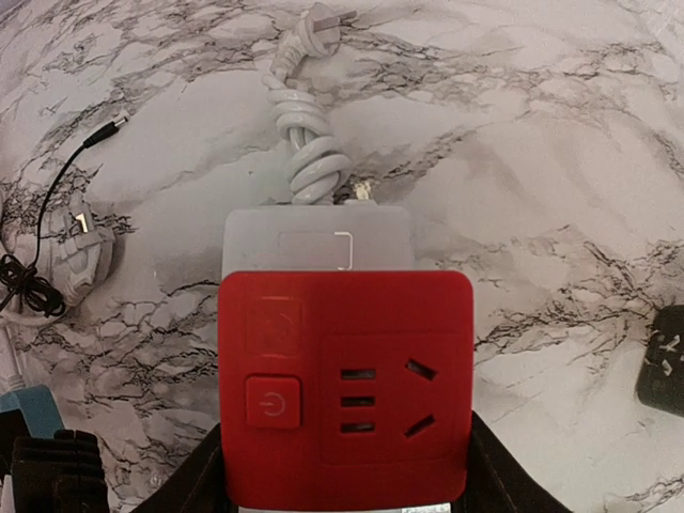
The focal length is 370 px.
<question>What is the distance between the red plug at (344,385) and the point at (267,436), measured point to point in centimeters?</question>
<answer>~2 cm</answer>
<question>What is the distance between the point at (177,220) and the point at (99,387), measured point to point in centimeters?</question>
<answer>~12 cm</answer>
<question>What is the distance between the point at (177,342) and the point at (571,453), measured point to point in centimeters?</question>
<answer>~22 cm</answer>
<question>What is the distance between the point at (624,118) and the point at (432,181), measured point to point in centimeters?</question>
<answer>~14 cm</answer>
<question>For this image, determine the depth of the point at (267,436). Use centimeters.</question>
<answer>~8 cm</answer>
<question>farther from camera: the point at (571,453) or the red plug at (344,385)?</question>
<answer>The point at (571,453)</answer>
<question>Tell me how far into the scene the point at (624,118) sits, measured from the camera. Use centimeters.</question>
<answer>~17 cm</answer>
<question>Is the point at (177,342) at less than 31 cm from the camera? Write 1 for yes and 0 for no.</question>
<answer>1</answer>
